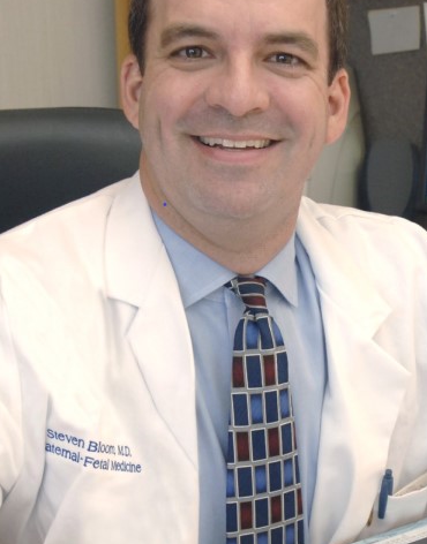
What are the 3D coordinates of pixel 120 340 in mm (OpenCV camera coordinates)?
(-85, 63, 1014)

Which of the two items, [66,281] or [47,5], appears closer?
[66,281]

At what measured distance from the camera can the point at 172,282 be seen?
1.05m

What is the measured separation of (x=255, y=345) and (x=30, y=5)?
4.41 feet

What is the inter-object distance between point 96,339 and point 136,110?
301mm

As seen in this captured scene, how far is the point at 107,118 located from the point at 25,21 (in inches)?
39.1

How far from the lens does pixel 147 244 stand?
1.07m

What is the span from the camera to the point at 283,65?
1105mm

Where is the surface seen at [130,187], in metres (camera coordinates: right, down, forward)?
(-0.08, -0.09, 1.12)

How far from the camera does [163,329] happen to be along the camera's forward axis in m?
1.02

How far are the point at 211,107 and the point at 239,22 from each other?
84mm

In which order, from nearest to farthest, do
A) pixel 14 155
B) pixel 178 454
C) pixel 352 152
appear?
1. pixel 178 454
2. pixel 14 155
3. pixel 352 152

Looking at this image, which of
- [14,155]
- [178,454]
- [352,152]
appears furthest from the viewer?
[352,152]

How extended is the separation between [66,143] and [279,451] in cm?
43

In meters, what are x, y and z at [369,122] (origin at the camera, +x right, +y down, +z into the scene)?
(0.30, -0.28, 2.08)

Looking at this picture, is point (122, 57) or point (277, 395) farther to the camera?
point (122, 57)

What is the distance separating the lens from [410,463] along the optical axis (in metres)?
1.19

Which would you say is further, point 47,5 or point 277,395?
point 47,5

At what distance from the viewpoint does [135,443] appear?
3.24 feet

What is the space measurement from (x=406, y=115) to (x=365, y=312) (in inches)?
37.7

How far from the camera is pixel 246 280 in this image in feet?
3.55

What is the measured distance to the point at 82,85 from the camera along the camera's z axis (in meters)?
2.27

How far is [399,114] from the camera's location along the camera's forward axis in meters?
2.03
